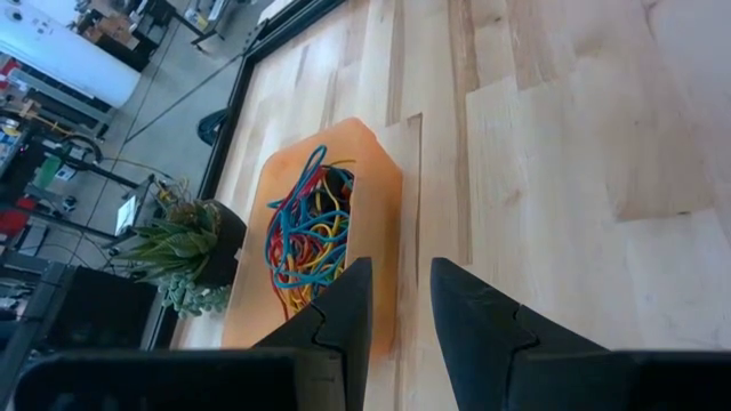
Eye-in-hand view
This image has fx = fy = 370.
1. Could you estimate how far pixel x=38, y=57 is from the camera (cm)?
388.6 cm.
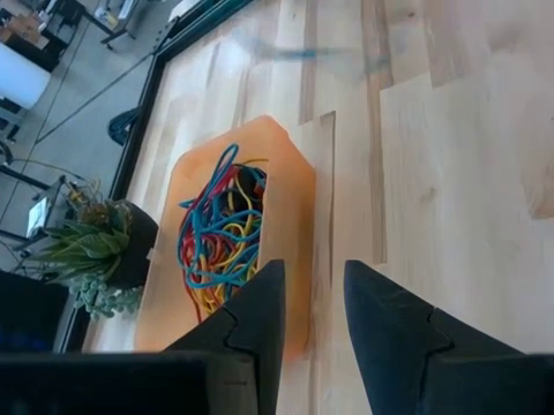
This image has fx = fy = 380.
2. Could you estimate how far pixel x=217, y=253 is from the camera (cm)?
29.9 cm.
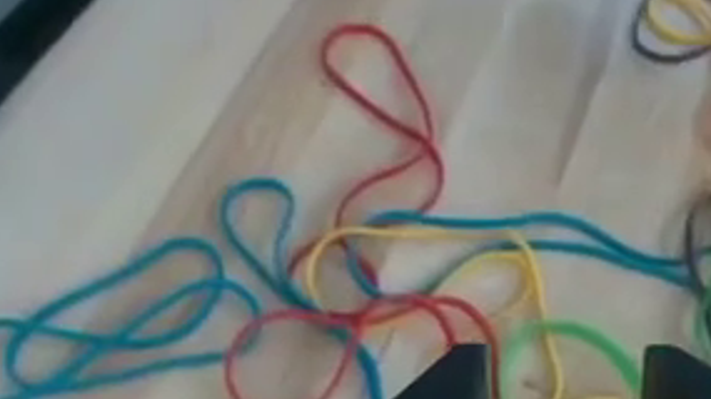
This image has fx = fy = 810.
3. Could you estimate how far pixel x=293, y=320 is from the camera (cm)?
26.1 cm.
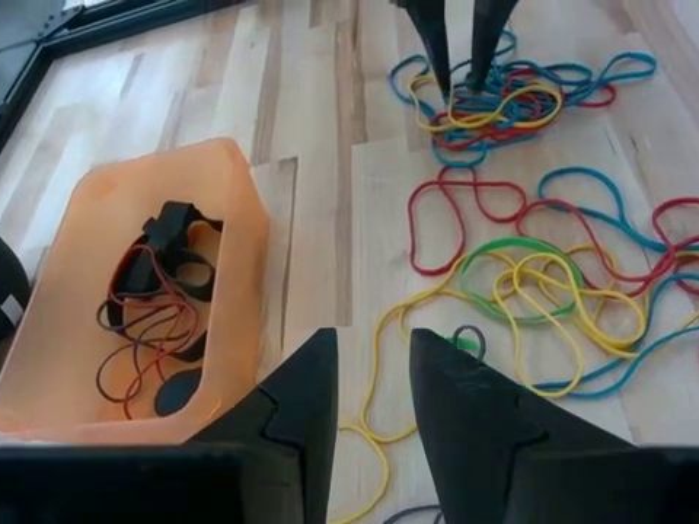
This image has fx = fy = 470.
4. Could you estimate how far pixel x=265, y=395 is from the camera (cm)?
7.1 cm.
